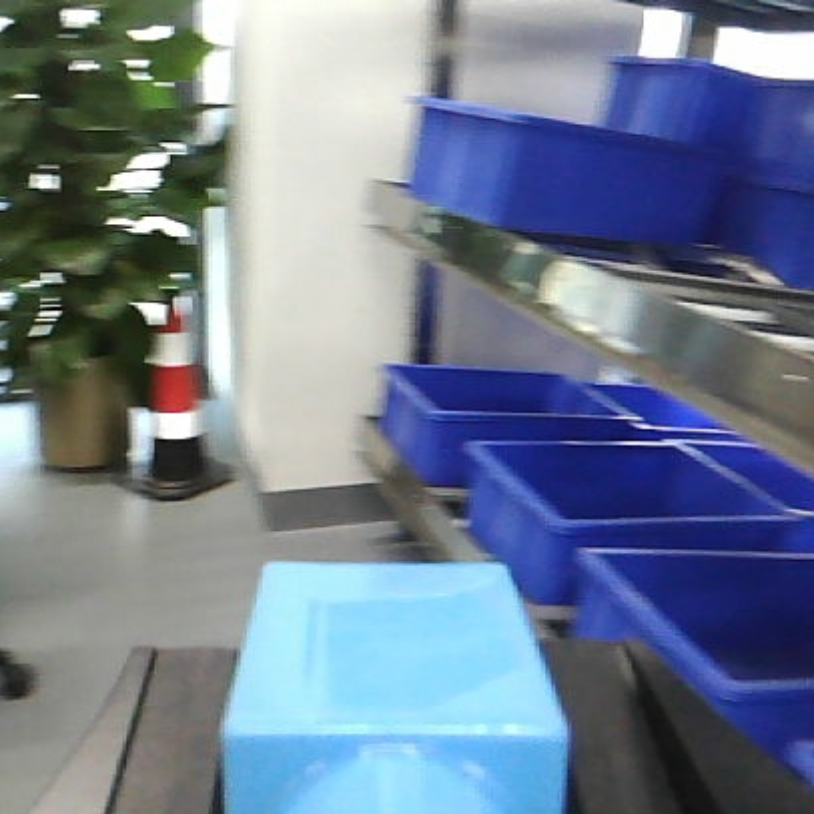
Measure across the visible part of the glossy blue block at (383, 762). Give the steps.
True size: about 3.0 cm
Edges: (223, 762), (566, 762)
Size in the image = 566 - 223 = 343 px
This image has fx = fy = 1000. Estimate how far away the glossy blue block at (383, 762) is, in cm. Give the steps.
Depth = focal length * true size / size in the image = 1000 * 3.0 / 343 = 8.7 cm
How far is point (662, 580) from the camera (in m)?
1.28
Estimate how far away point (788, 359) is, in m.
0.88
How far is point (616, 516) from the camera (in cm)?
174.9
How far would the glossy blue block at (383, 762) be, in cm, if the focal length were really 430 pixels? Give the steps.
Depth = focal length * true size / size in the image = 430 * 3.0 / 343 = 3.8 cm
